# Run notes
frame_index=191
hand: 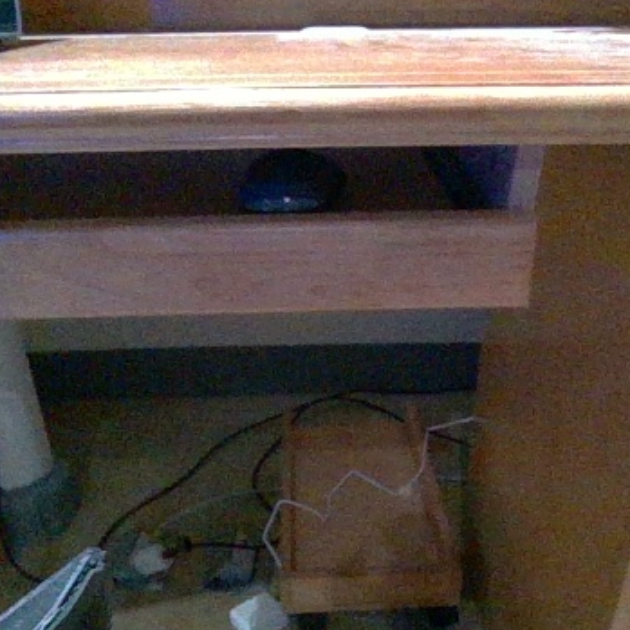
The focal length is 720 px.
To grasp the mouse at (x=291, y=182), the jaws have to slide left.
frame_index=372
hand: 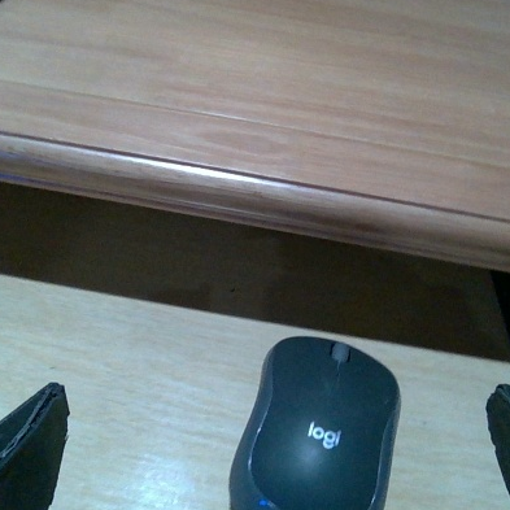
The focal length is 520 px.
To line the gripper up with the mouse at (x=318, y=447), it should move 2.2 cm right and 6.5 cm down.
